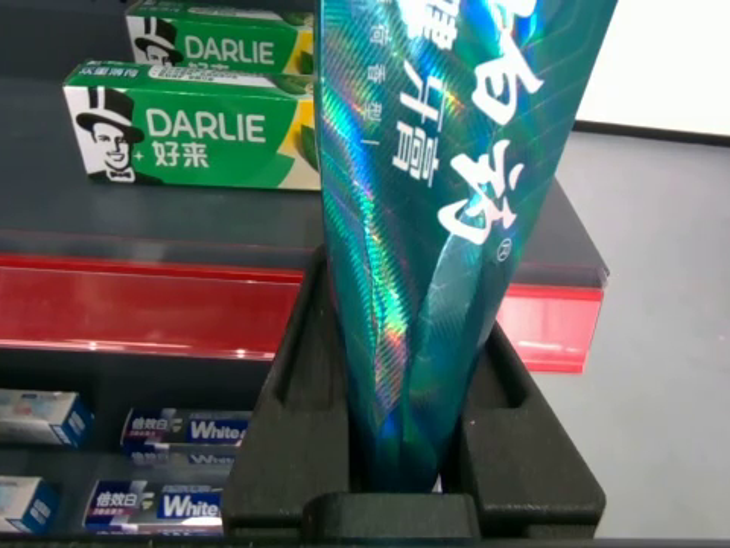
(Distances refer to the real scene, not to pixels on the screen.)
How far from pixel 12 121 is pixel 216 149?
0.144 metres

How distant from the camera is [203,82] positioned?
0.224m

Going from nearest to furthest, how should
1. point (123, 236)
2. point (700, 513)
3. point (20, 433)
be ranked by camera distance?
point (123, 236) < point (20, 433) < point (700, 513)

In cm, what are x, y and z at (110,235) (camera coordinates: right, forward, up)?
(-11.3, 21.6, 1.7)

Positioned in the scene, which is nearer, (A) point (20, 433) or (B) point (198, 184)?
(B) point (198, 184)

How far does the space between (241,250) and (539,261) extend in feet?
0.448

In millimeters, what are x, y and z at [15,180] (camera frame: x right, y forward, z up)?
(-174, 241, 47)

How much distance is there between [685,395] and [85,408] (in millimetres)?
1491

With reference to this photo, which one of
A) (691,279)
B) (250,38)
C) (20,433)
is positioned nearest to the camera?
(250,38)

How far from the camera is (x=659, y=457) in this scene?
128.7 centimetres

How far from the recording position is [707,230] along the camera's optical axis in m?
1.853

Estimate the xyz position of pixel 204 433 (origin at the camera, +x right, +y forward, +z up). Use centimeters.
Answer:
(-18.5, 56.8, -18.3)

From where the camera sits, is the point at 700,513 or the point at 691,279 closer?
the point at 700,513

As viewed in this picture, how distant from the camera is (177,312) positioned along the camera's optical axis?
0.706 feet

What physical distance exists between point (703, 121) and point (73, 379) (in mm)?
2676

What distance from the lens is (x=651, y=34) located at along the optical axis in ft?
6.622

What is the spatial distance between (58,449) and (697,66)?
8.414 ft

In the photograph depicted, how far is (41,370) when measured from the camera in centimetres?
62.9

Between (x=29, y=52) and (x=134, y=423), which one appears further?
(x=134, y=423)

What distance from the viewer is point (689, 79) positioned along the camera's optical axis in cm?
215.0

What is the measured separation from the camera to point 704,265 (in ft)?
5.705

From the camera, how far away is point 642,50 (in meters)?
2.075

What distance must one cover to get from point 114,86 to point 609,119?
2.536 metres
